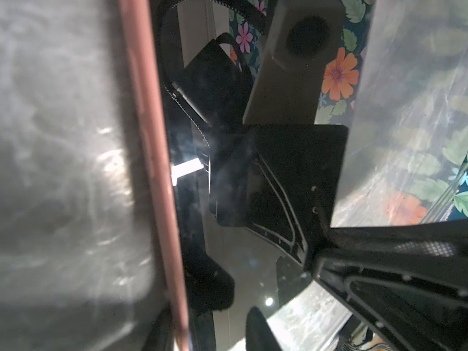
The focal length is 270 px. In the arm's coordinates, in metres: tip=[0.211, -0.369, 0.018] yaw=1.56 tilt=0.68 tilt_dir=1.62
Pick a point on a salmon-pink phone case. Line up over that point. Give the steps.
Salmon-pink phone case: pixel (163, 217)
Where the gripper would land: (203, 317)
Gap right in the image ~ -0.011 m
Gap up in the image ~ 0.043 m
Image right, in the arm's axes = (cos(yaw), sin(yaw)) = (cos(1.56), sin(1.56)) = (0.011, 1.000)
Image up, in the arm's axes = (-sin(yaw), cos(yaw)) = (-1.000, 0.011)
Move = gap right * image right + gap up * image up = -0.011 * (0.011, 1.000) + 0.043 * (-1.000, 0.011) = (-0.043, -0.011) m
Goal = tip + move = (0.211, -0.369) + (-0.043, -0.011) = (0.168, -0.380) m
Length of the move = sqrt((-0.043)**2 + (-0.011)**2) = 0.044 m
Lined up already (within 0.02 m)? 0.044 >= 0.02, so no
